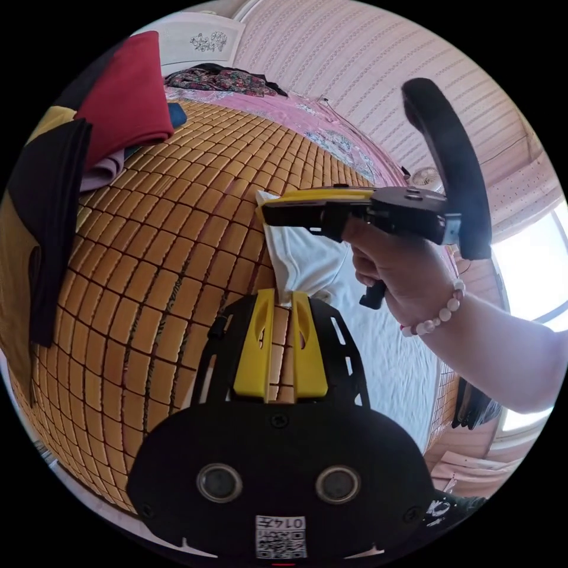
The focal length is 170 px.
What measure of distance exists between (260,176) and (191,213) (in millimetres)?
123

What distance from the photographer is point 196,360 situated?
12.4 cm

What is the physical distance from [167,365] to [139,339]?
0.110ft

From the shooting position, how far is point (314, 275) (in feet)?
0.690

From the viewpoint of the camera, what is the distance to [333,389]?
60mm

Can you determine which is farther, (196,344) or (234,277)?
(234,277)

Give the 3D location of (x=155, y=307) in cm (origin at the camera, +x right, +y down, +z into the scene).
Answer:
(-11.7, 1.5, 12.1)

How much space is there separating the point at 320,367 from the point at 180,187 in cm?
23.6

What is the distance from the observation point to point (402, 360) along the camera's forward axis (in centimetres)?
24.9

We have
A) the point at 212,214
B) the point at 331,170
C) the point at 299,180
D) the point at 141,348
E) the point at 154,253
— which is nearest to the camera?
the point at 141,348

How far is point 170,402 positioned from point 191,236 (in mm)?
161

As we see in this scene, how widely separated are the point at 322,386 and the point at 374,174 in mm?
723

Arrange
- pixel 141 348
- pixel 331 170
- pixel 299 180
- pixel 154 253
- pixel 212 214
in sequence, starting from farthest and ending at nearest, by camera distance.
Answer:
1. pixel 331 170
2. pixel 299 180
3. pixel 212 214
4. pixel 154 253
5. pixel 141 348

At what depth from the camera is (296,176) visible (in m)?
0.256

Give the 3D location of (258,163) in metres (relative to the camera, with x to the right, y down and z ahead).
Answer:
(-0.045, -0.208, 0.226)

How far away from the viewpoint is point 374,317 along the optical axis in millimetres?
238

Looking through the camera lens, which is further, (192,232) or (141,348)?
(192,232)

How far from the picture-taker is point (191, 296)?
0.457 feet

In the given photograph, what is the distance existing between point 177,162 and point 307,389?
297 mm

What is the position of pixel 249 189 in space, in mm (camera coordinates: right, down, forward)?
(-49, -138, 201)

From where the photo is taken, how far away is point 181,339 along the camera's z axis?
0.407 feet

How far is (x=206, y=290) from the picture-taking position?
0.147 meters

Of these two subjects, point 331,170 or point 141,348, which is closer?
point 141,348
